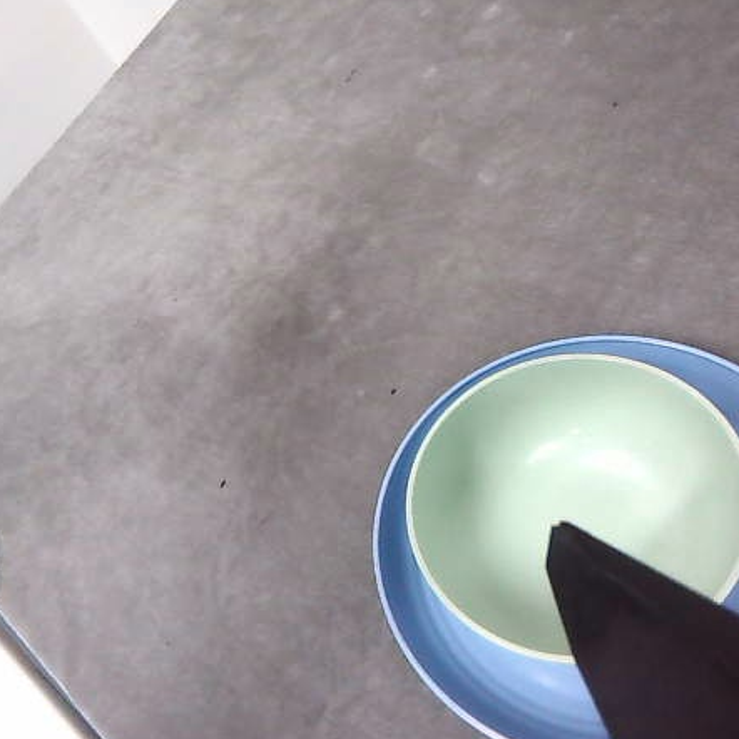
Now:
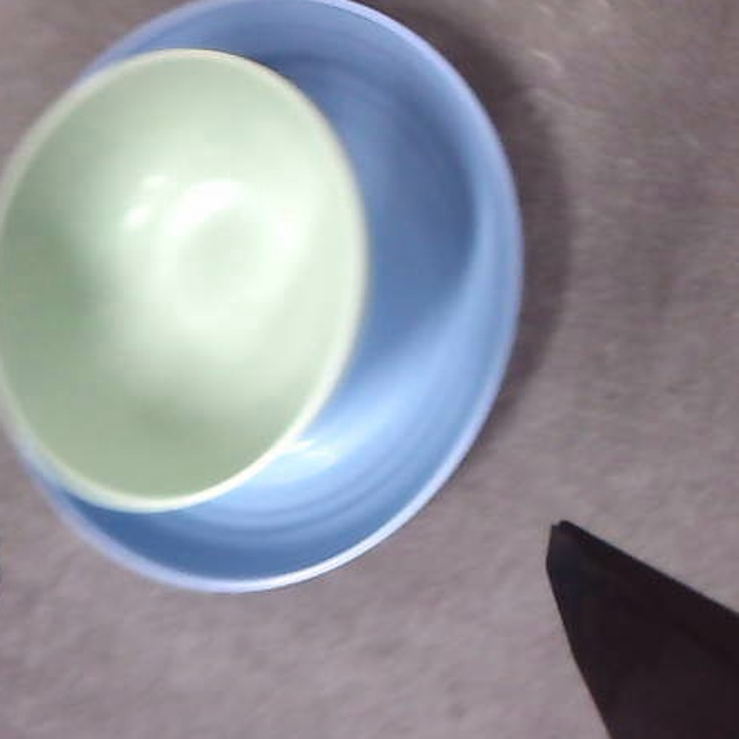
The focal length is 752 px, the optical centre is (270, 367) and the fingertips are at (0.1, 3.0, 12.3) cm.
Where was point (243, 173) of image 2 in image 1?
[638, 453]
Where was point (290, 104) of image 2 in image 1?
[713, 422]
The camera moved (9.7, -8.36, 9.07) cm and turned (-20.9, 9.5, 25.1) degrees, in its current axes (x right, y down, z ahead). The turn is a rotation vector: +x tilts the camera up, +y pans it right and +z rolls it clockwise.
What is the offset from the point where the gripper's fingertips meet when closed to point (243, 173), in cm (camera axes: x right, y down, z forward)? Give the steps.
Match in image 1: (638, 453)
Lens distortion: small
Corrected for the turn = (638, 453) rotated by (20.9, -9.5, -25.1) degrees = (455, 46)
Disparity in x = 455 - 243 = 212 px
Pixels from centre = 455 - 270 = 185 px
Depth = (focal length * move right - pixels from centre * move ahead) / disparity = (752 * 9.7 - 185 * 9.07) / 212 = (7294.4 - 1677.95) / 212 = 5616.45 / 212 = 26.5 cm
Right of the camera = (x - centre x) * depth / focal length = (243 - 270) * 26.5 / 752 = -1.0 cm
Down from the camera = (y - centre y) * depth / focal length = (173 - 367) * 26.5 / 752 = -6.8 cm
Offset = (right, down, depth) - fingertips = (-1.0, -6.8, 26.5) - (0.1, 3.0, 12.3) = (-1.1, -9.8, 14.2) cm
Would closing now pinch that exact spot? no
